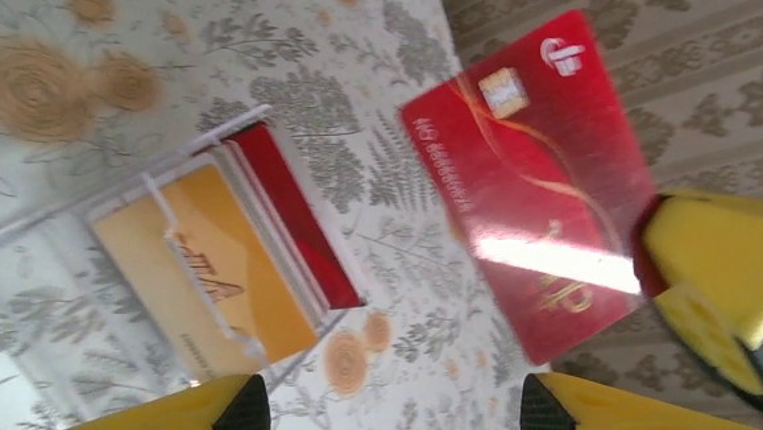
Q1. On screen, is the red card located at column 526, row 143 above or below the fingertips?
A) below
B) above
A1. B

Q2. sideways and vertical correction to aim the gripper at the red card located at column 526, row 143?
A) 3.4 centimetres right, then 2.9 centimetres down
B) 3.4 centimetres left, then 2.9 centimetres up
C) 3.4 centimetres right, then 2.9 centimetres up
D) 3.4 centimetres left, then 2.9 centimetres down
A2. C

